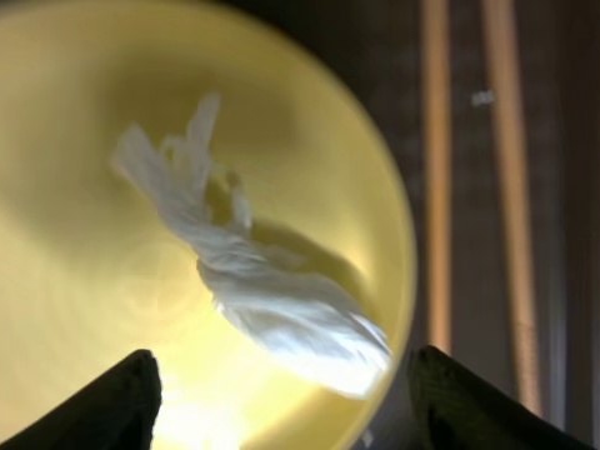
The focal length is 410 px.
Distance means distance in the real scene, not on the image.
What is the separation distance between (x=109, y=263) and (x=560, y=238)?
8.05 inches

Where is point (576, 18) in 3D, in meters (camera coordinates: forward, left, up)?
(0.189, -0.125, 0.094)

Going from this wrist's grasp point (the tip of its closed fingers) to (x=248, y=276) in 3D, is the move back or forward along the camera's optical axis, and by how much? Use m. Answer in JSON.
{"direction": "forward", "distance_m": 0.039}

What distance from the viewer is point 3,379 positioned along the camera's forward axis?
13.2cm

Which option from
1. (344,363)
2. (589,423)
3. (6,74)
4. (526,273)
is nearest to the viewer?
(6,74)

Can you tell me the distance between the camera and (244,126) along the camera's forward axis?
146mm

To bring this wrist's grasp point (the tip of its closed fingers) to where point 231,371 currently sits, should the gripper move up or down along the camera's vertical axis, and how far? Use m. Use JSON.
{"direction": "down", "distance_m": 0.024}

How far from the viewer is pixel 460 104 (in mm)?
176

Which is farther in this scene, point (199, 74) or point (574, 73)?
point (574, 73)

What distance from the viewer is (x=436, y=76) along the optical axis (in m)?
0.170

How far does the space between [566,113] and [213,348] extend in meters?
0.192

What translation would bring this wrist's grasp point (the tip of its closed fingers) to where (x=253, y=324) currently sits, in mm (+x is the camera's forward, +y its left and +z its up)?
(39, 10, 1)

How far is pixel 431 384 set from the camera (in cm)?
8.0

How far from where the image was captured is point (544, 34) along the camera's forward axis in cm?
18.6

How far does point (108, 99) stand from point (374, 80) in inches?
3.91

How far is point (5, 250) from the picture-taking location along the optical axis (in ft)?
0.420

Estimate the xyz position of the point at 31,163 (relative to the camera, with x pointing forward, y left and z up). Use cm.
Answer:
(12.7, 8.7, 2.0)

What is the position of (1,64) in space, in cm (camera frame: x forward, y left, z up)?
(11.2, 8.6, 4.6)

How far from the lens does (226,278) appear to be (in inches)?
5.21

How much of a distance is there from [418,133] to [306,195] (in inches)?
2.20

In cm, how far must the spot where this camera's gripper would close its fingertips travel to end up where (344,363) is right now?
5.4

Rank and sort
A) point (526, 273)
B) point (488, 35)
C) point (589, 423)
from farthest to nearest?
point (589, 423)
point (526, 273)
point (488, 35)

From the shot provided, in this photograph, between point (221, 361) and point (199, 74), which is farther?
point (221, 361)

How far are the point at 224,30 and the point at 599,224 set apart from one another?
207 millimetres

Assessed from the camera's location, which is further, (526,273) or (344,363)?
(526,273)

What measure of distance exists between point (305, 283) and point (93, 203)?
0.256 feet

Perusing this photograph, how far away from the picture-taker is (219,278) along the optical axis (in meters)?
0.132
